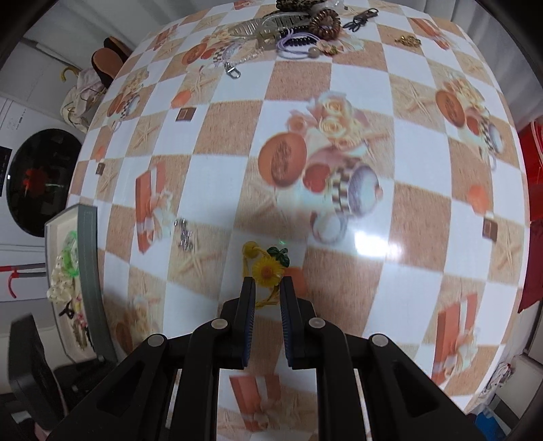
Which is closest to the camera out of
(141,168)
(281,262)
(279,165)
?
(281,262)

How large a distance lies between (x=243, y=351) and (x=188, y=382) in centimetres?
2.6

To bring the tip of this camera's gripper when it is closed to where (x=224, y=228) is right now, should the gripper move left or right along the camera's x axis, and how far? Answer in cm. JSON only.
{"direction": "left", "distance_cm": 3.7}

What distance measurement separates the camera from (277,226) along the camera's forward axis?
0.168 metres

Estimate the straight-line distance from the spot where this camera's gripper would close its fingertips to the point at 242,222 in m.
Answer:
0.068

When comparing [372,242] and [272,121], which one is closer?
[372,242]

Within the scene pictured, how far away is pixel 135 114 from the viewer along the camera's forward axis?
0.234 metres

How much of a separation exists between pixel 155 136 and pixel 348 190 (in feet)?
0.752

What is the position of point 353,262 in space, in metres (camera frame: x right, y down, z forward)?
(0.068, 0.024, 0.151)

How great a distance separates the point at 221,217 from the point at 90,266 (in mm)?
224

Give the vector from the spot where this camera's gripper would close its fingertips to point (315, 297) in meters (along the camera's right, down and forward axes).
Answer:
(0.038, 0.016, 0.027)

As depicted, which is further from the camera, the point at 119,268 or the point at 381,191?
the point at 119,268

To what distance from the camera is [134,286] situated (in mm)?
207

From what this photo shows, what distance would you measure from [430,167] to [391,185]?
48mm

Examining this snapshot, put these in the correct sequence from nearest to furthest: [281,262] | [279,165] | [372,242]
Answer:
[281,262], [372,242], [279,165]

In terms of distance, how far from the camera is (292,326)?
77 mm

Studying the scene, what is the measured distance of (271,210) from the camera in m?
0.170

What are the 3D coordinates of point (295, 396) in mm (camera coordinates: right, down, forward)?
(28, 157, 152)

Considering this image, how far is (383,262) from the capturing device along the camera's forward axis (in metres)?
0.144

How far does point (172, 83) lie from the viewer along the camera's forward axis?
0.719 ft

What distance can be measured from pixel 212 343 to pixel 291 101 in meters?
0.203

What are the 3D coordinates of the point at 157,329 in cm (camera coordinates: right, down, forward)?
(-12.3, 11.2, 19.5)

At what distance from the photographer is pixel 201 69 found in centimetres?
20.8

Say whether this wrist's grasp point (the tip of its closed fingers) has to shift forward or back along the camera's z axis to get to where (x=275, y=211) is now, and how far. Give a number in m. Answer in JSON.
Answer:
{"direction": "forward", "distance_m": 0.040}

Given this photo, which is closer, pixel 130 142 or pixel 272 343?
pixel 272 343

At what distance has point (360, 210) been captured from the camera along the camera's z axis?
152 millimetres

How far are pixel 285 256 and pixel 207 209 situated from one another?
97 mm
